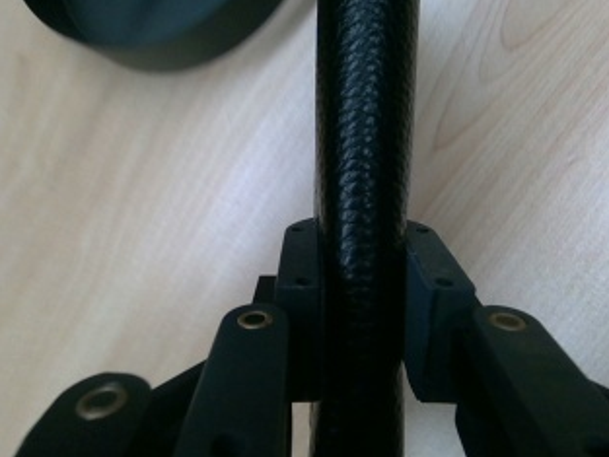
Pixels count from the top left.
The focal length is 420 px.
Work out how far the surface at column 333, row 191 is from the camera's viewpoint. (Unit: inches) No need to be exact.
The depth is 4 in.
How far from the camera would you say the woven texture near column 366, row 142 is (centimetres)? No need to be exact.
Somewhere near 9 cm.
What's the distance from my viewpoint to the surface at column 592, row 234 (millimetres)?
155 mm from the camera.
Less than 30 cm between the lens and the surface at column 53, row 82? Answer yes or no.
Yes
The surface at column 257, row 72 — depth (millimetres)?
About 197 mm from the camera.
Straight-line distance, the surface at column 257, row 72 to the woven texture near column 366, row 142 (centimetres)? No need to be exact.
13 cm
